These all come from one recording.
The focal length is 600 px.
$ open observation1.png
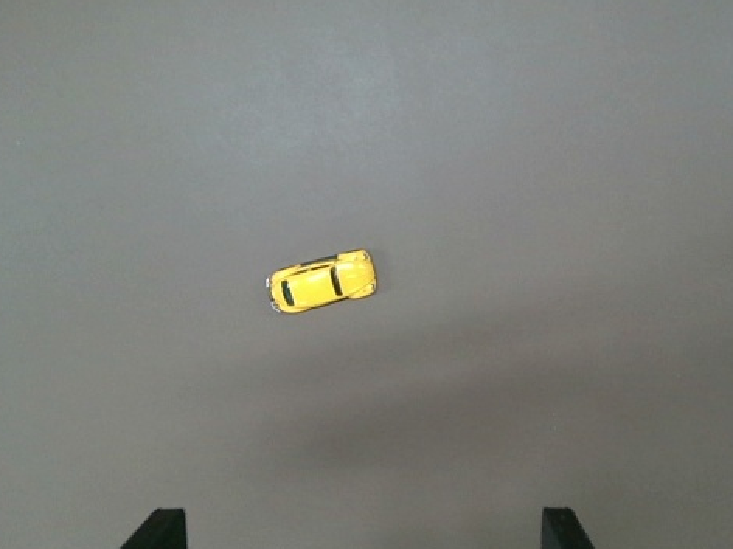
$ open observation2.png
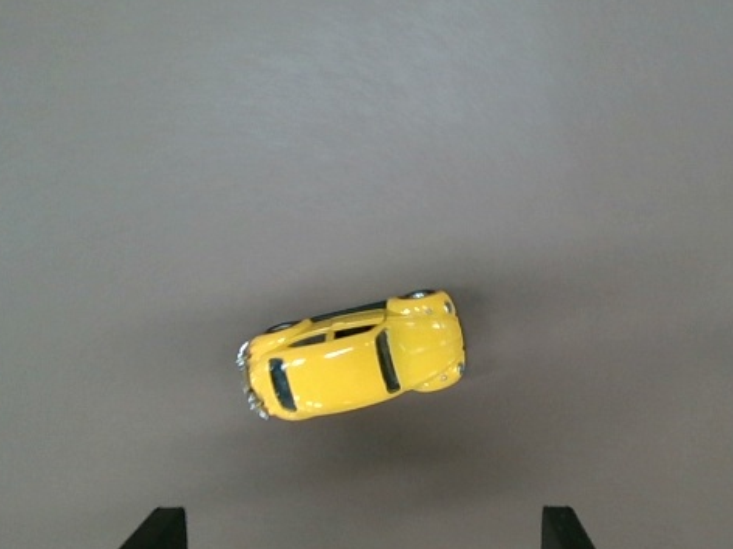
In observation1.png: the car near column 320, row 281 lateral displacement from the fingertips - 3 inches to the left
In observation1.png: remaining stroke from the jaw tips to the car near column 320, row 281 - 17 inches
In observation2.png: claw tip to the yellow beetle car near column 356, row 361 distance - 5 inches
